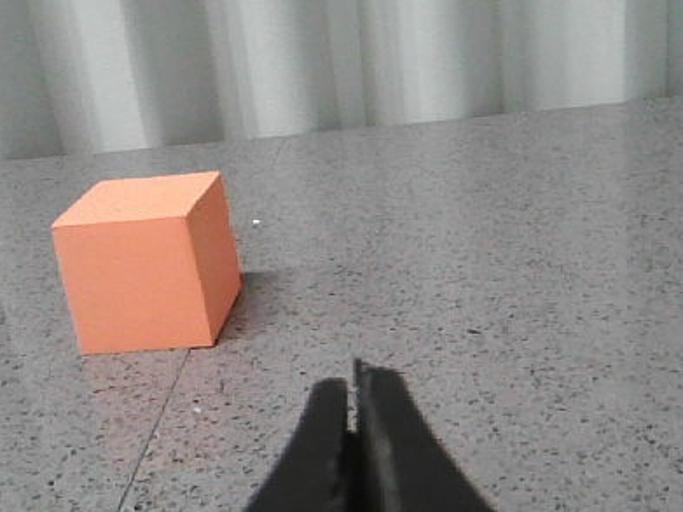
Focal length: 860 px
the orange cube left-right relation to gripper = left
end effector approach distance the orange cube (mm) = 234
